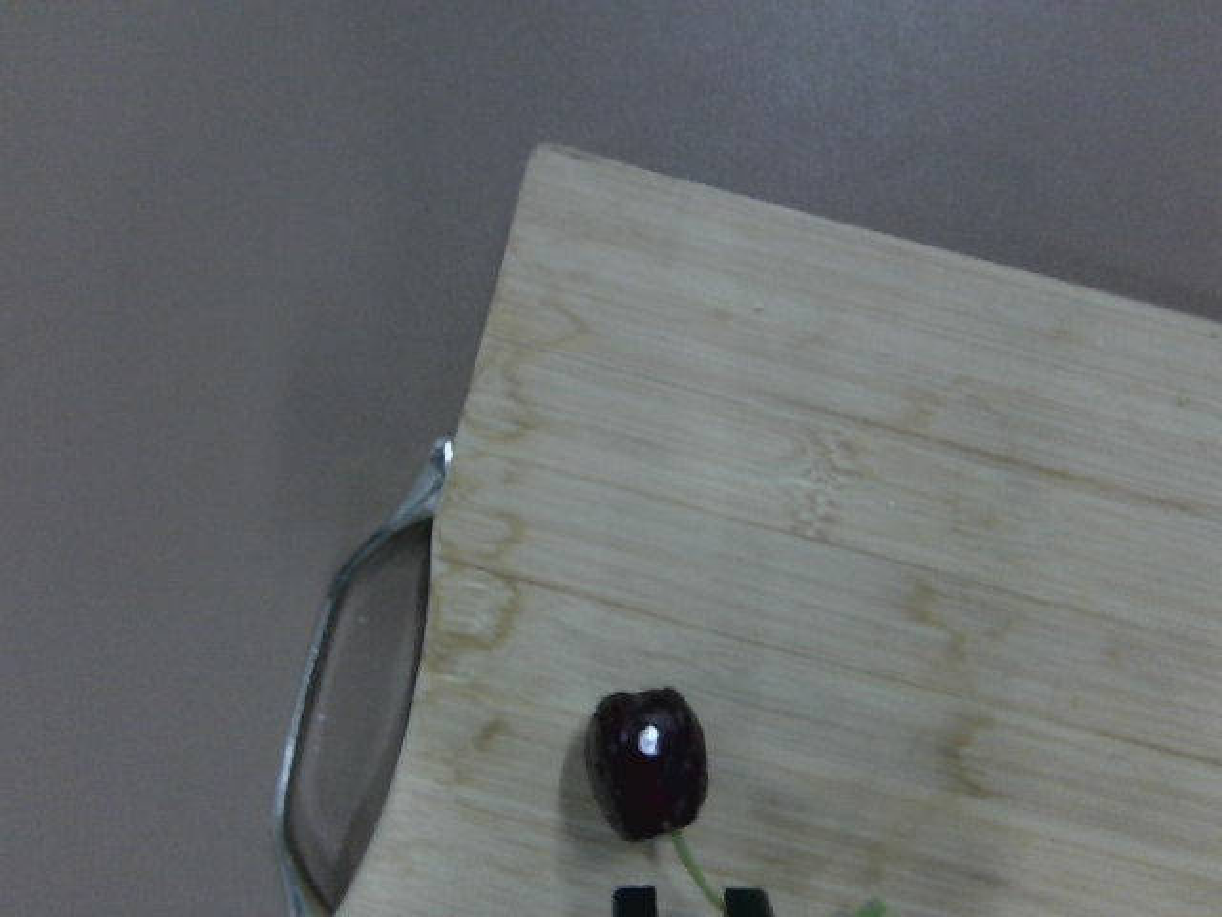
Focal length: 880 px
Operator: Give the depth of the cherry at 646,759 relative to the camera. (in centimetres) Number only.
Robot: 16.0
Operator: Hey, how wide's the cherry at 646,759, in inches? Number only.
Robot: 0.9
